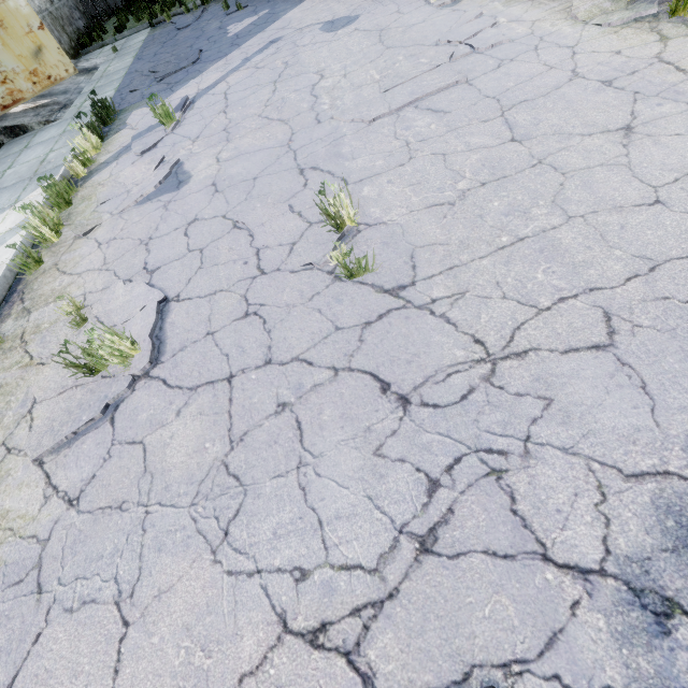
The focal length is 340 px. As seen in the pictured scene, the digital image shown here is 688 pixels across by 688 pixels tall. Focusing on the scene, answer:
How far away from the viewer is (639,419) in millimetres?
1794

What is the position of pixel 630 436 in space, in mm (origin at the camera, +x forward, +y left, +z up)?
(1761, -1466, -476)

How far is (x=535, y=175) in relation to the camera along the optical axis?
119 inches

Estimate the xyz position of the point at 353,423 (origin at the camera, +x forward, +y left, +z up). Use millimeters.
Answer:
(2182, -58, -501)

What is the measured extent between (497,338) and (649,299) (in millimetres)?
937

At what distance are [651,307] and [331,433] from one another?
212 cm

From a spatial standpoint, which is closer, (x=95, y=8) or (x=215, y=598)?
(x=215, y=598)

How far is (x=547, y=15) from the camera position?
15.7 ft

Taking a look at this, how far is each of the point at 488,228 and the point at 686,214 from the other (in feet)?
4.22

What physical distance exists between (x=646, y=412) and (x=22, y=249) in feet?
22.3

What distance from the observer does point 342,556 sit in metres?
1.79

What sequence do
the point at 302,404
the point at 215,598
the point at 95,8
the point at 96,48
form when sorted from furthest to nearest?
1. the point at 95,8
2. the point at 96,48
3. the point at 302,404
4. the point at 215,598

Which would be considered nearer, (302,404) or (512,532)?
(512,532)

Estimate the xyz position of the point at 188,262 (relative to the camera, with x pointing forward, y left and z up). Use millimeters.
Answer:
(3643, 1645, 859)

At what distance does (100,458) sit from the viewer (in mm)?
2521

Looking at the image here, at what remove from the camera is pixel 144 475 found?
235cm

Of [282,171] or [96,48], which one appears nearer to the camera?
[282,171]

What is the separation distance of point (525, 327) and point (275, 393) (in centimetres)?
174

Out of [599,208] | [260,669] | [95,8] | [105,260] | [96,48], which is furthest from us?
[95,8]

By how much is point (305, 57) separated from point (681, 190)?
6578 millimetres

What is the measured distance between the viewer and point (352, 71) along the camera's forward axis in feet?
17.9

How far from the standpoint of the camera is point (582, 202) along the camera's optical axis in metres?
2.72

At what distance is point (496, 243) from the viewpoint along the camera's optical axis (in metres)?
2.71
